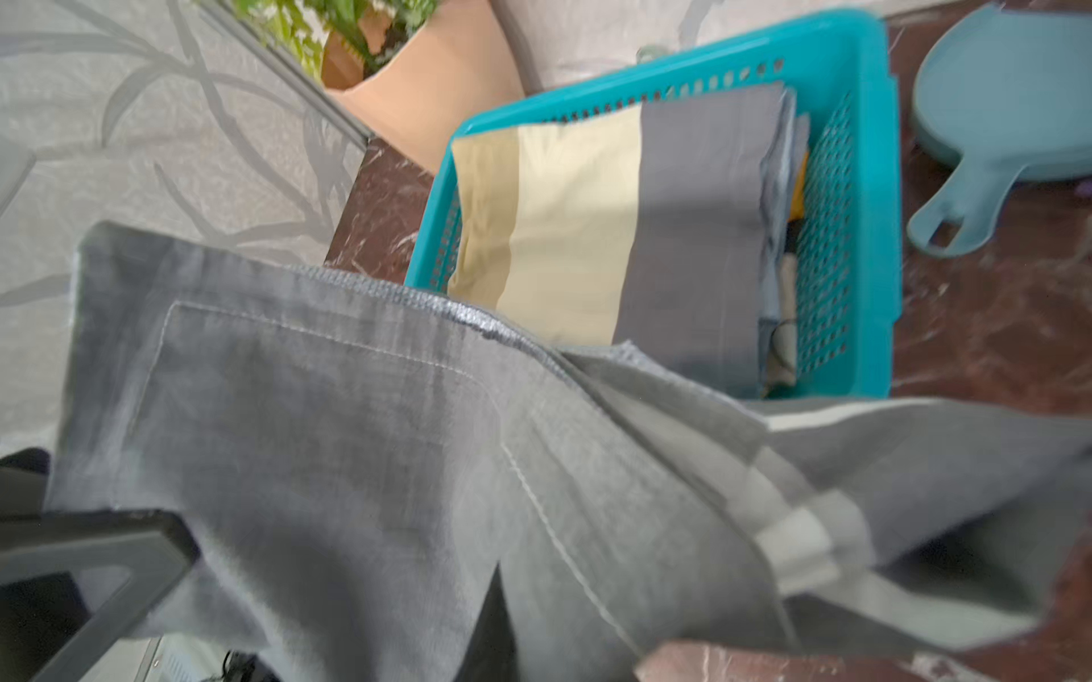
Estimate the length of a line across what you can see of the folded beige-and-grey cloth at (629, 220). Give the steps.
Real span ≈ 27.2 cm
Opposite edges: (458, 192), (783, 245)
Span in pixels = √((783 − 458)² + (245 − 192)²) = 329 px
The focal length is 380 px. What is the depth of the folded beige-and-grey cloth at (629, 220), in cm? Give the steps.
Depth = focal length × real span / span in pixels = 380 × 27.2 / 329 = 31.4 cm
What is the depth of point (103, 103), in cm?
47.6
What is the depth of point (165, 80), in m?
0.52
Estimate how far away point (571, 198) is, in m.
0.35
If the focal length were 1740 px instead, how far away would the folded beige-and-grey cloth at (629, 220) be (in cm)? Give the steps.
Depth = focal length × real span / span in pixels = 1740 × 27.2 / 329 = 143.9 cm
